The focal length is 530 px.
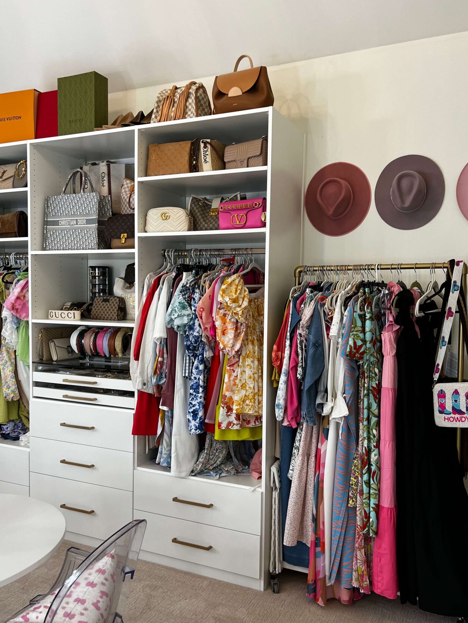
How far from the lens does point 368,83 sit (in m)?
2.74

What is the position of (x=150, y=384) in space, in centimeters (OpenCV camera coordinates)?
(-42, 37, 269)

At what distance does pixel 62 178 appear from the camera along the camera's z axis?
3.34 meters

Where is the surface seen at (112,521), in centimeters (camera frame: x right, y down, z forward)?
(-67, 115, 289)

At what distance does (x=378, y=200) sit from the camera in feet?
8.93

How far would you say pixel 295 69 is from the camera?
2.91 meters

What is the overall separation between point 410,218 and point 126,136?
157 cm

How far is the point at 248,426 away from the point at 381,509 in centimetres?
70

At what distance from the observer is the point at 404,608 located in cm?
237

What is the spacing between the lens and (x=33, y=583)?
2.58 m

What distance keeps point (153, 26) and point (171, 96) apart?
0.47 meters

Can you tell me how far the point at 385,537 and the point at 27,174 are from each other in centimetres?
271

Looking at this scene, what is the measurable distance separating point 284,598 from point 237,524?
40cm

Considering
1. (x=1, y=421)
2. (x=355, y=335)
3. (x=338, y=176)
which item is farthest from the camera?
(x=1, y=421)

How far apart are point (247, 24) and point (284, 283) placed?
135 centimetres

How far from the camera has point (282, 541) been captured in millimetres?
2574

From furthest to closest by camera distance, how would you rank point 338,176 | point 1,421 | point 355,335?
point 1,421
point 338,176
point 355,335

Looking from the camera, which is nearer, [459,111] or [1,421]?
[459,111]

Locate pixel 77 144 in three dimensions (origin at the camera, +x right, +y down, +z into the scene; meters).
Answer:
(-0.90, -0.96, 3.10)

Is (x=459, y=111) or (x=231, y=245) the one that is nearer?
(x=459, y=111)

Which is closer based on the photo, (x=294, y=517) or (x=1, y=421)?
(x=294, y=517)

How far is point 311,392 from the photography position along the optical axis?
7.80 ft

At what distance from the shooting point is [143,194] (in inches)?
113
